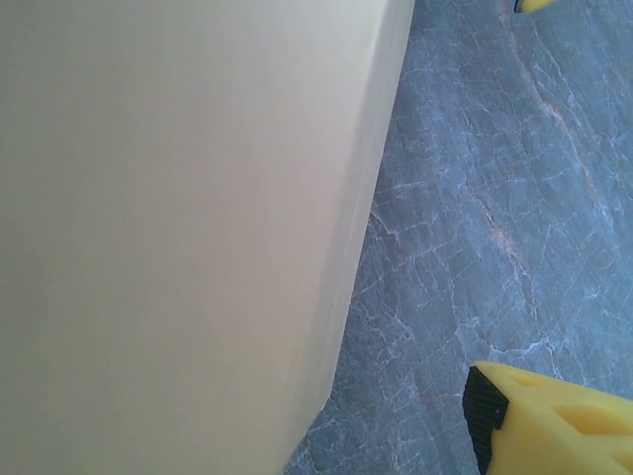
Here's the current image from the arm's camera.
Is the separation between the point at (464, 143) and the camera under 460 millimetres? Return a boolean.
True
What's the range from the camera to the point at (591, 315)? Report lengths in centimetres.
~23.9 centimetres.
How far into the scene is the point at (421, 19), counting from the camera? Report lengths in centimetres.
~23.1 centimetres.
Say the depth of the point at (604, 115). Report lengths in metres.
~0.291 metres.
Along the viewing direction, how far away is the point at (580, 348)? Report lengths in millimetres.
~228 millimetres.
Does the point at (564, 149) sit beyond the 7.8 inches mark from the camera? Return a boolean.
True
